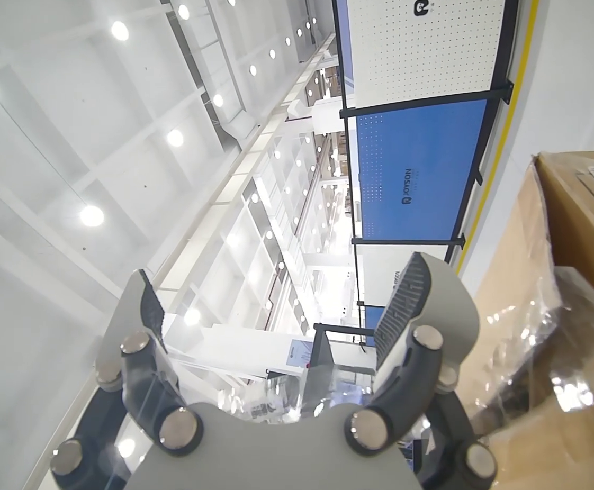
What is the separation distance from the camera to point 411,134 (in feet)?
6.84

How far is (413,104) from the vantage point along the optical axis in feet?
6.37

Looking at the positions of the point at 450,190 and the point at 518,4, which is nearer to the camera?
the point at 518,4

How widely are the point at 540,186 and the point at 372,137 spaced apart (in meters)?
2.23

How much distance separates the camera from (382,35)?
1.70 meters

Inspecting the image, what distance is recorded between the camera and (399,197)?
8.099ft

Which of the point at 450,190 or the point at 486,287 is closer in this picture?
the point at 486,287

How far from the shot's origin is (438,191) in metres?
2.36

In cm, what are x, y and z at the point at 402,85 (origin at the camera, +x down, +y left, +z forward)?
(-114.2, -75.5, 187.3)

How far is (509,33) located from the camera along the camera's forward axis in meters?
1.55

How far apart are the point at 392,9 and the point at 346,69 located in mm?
437

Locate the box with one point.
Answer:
(581, 261)

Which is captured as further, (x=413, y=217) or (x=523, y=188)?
(x=413, y=217)

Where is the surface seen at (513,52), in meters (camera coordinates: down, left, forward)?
(-1.248, -1.410, 1.619)

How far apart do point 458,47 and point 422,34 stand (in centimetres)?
25.5

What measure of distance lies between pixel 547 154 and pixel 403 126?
7.219 ft

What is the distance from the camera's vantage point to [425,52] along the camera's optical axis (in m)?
1.72

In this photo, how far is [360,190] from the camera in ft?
8.22
